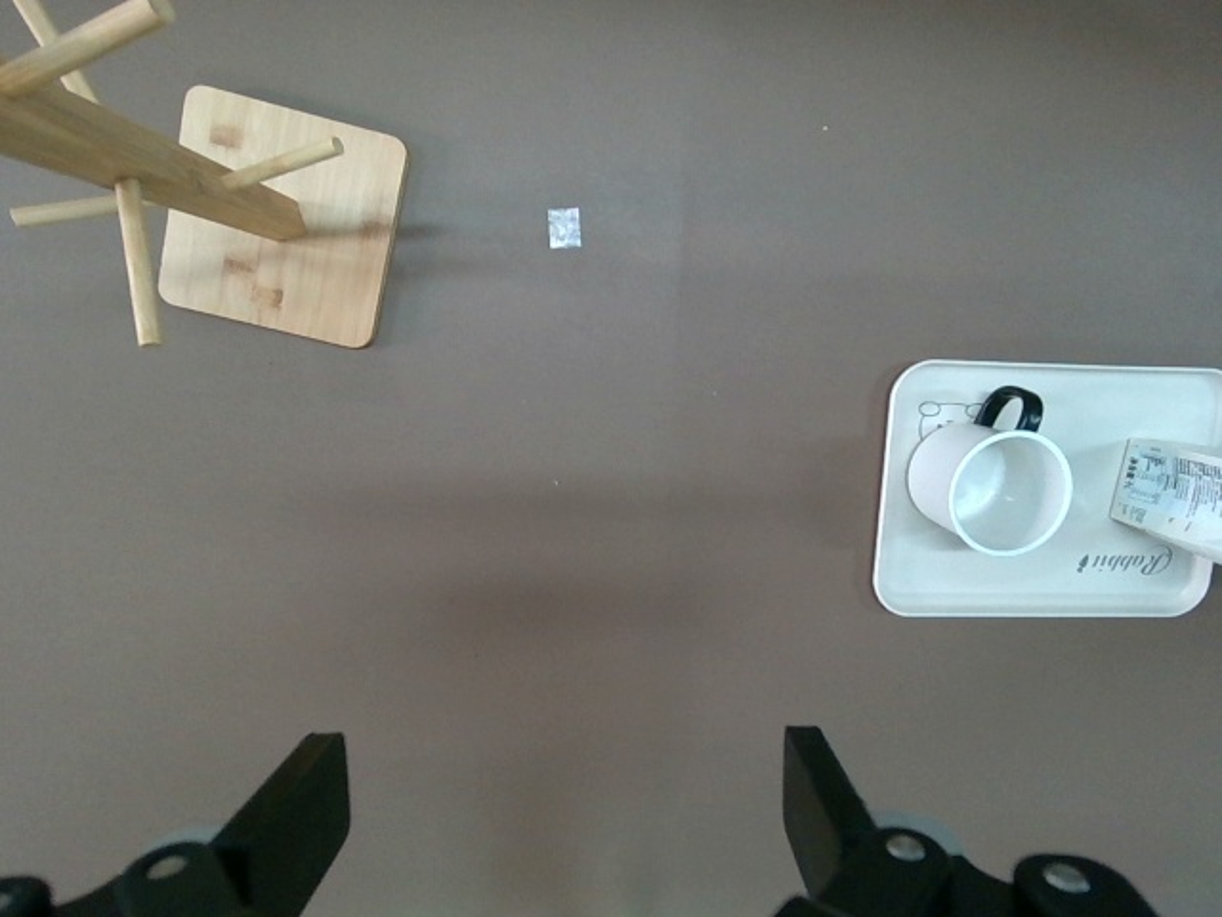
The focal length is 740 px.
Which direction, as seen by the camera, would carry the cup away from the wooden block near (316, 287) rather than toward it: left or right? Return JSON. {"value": "right"}
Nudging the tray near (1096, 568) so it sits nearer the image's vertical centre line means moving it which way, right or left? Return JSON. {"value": "left"}
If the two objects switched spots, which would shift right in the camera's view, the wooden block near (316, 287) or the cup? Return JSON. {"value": "the wooden block"}
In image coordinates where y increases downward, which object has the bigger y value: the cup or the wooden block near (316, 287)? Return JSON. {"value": "the cup"}
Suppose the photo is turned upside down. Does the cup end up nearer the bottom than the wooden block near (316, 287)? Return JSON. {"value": "no"}
